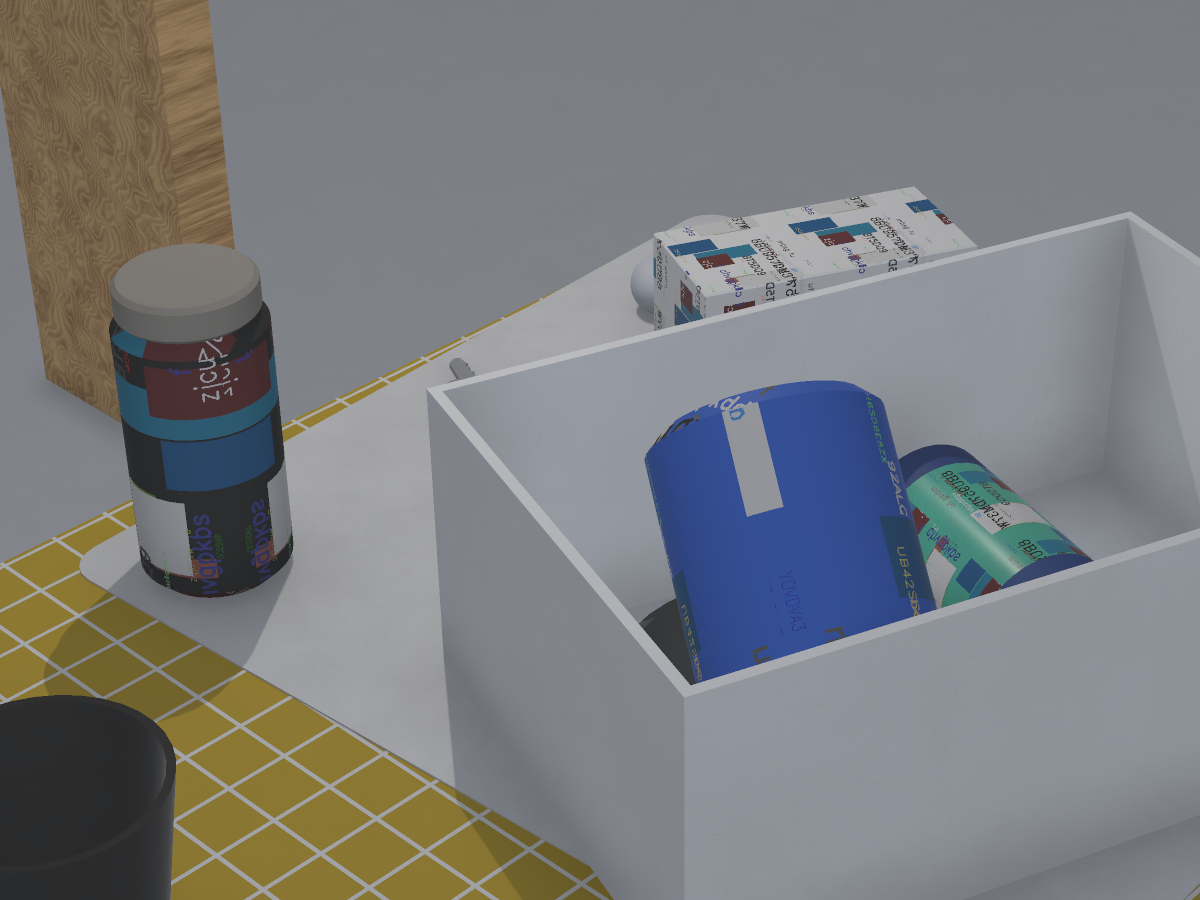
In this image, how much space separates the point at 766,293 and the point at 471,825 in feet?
0.950

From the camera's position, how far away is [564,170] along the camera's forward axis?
10.735ft

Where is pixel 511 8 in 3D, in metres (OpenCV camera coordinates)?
(-0.131, -0.651, 3.742)

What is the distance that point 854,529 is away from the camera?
0.827 m

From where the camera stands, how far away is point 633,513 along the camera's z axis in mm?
959

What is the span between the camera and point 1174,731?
33.36 inches

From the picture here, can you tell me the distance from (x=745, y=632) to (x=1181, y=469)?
0.865 feet

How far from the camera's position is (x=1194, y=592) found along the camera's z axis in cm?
81.8

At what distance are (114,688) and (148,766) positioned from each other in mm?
166

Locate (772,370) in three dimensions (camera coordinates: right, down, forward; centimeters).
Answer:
(6.5, -3.0, 95.5)

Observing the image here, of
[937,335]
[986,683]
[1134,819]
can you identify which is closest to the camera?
[986,683]

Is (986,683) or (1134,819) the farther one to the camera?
(1134,819)

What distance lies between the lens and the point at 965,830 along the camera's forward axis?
82.5 cm

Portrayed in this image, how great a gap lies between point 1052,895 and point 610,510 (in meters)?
0.222

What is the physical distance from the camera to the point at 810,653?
0.758 meters

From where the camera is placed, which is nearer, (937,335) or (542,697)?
(542,697)

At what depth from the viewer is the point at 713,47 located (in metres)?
3.604

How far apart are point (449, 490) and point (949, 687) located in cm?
20.5

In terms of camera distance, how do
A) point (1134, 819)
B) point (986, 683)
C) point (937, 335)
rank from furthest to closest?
point (937, 335) > point (1134, 819) > point (986, 683)

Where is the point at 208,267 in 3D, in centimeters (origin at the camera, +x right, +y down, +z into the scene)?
(-14.7, -6.9, 95.4)

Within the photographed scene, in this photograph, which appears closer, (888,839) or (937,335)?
(888,839)

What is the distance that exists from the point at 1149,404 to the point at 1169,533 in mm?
52

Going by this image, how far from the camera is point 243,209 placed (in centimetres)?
319.4
